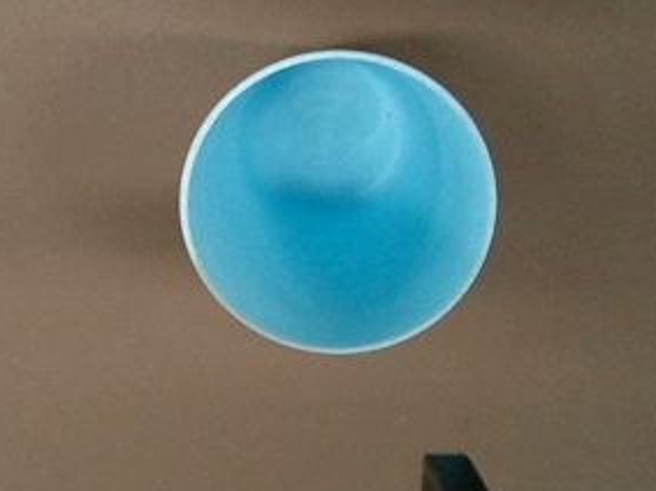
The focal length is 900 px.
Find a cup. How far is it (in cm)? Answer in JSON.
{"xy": [339, 200], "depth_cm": 30.0}
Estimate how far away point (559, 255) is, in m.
0.300
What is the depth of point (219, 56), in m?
0.294
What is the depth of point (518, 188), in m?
0.295
